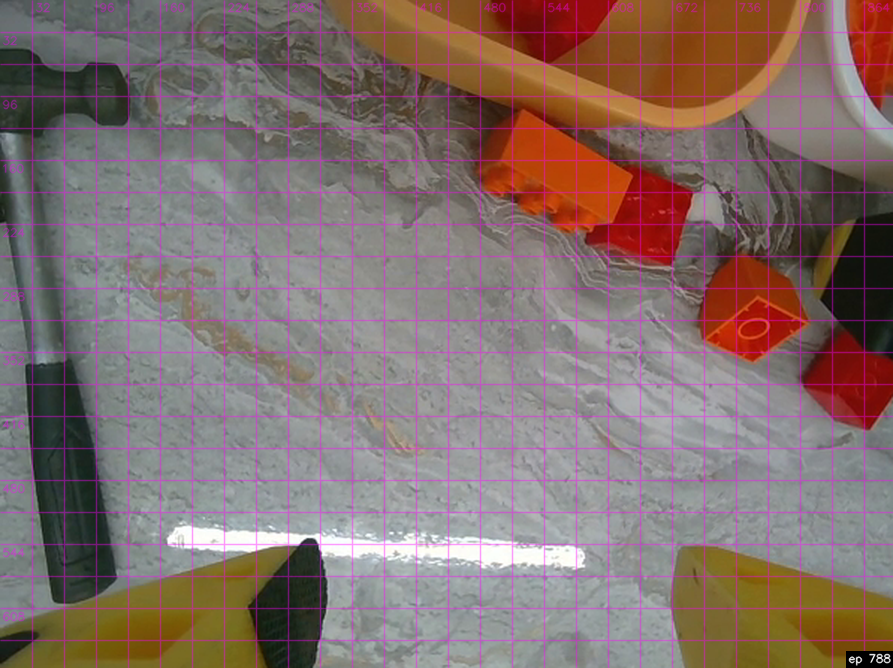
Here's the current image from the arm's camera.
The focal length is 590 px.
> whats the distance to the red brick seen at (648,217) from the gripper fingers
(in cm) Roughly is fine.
17
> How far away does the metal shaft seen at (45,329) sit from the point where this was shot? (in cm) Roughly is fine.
18
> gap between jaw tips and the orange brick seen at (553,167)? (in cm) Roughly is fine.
15
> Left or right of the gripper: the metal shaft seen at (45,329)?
left
